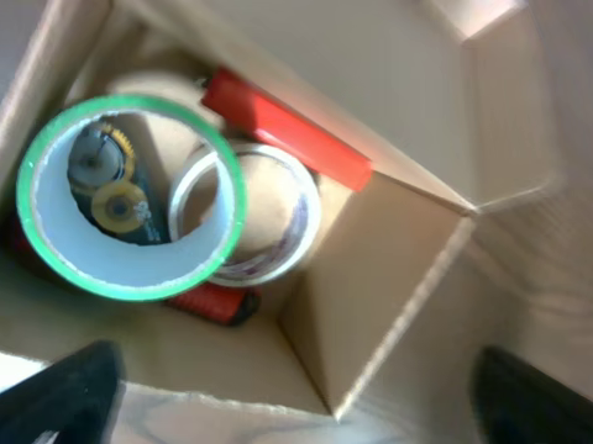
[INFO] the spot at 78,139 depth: 7.9 inches.
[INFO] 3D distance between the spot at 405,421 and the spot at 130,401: 11.8 inches.
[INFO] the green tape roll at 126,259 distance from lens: 7.7 inches.
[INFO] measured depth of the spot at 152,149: 9.3 inches.
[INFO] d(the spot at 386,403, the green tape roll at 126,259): 13.0 inches.
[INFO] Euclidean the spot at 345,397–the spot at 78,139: 7.5 inches.
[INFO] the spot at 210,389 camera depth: 7.6 inches.
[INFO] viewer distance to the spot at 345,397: 8.3 inches.
